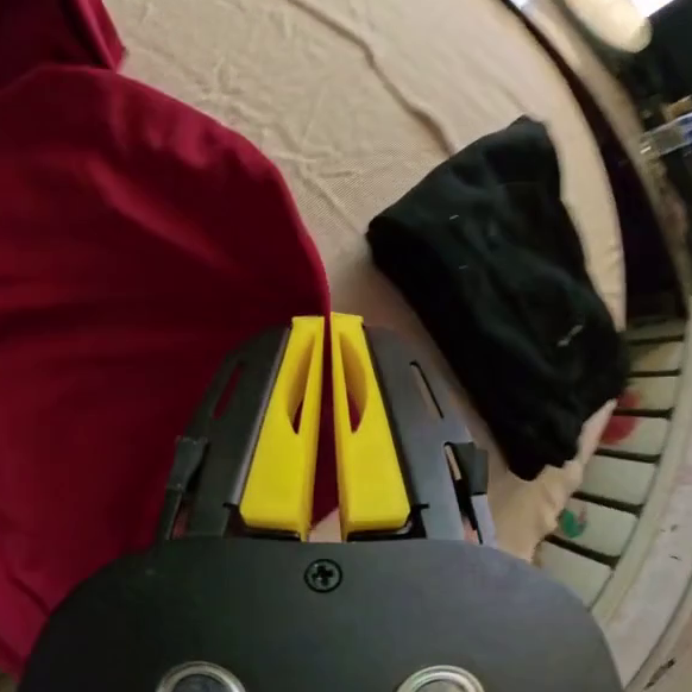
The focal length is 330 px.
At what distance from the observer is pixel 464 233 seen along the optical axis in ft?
0.751

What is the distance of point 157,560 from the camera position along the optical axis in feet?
0.148

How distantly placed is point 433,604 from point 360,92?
1.179 feet

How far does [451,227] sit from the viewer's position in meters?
0.224

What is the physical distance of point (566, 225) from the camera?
0.979ft

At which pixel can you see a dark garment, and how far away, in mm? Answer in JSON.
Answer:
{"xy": [507, 300], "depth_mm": 257}

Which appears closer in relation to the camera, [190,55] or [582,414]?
[190,55]

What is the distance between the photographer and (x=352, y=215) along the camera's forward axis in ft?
0.848

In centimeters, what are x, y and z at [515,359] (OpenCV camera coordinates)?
(14.1, 1.3, 26.0)

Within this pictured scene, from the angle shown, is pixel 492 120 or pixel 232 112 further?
pixel 492 120

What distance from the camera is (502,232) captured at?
26.1 centimetres

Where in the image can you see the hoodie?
(31, 300)

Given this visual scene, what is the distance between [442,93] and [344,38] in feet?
0.414

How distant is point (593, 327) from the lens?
0.297 meters

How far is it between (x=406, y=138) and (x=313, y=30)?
0.156 meters

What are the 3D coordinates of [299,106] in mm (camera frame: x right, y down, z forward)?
(-38, -207, 241)

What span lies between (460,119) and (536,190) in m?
0.119

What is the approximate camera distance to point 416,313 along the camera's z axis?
0.278 meters

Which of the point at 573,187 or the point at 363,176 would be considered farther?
the point at 573,187
